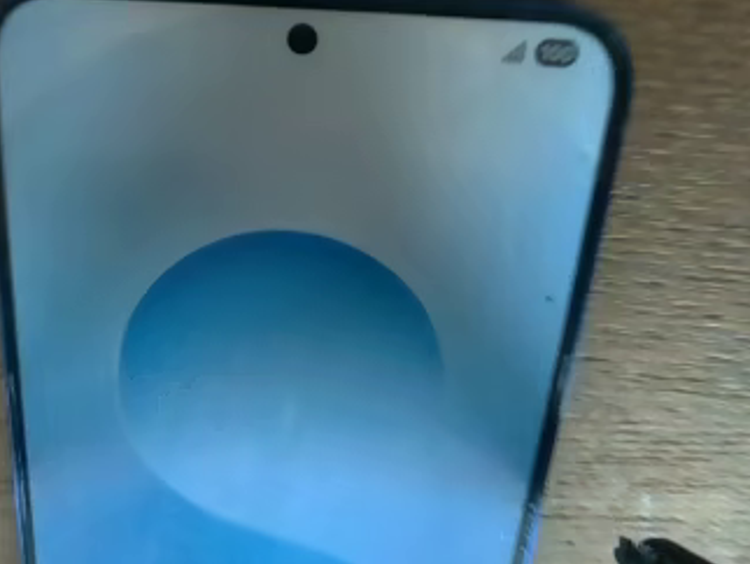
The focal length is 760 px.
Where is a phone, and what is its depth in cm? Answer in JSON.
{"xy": [301, 166], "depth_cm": 9.2}
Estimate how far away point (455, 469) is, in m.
0.108
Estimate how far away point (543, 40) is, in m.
0.085
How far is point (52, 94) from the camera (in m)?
0.090
